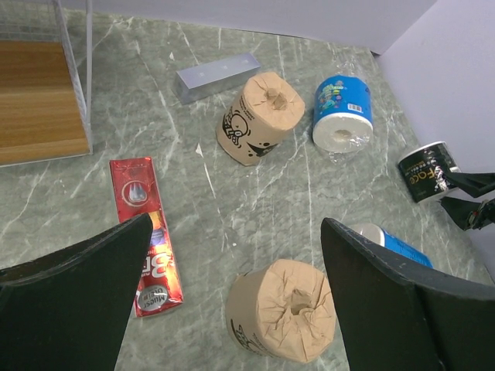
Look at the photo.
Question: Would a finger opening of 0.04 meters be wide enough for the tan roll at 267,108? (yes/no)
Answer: no

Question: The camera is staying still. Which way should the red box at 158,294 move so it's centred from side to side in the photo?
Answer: right

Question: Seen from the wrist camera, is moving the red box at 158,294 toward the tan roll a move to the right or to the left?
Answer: right

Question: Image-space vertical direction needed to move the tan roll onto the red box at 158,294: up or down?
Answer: down

